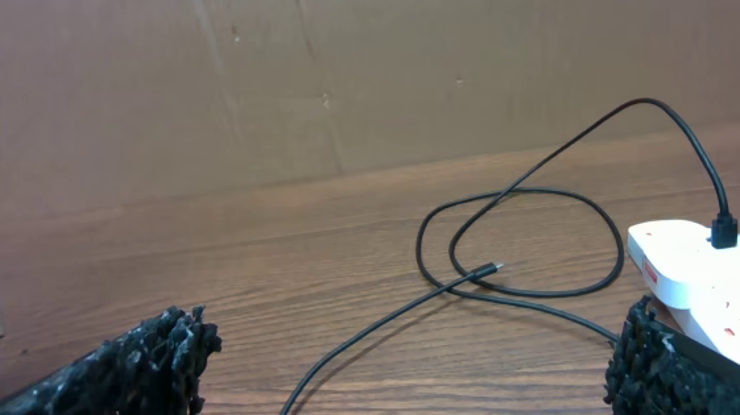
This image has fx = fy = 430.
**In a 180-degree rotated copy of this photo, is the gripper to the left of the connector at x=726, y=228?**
no

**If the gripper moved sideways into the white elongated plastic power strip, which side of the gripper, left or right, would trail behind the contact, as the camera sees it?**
left

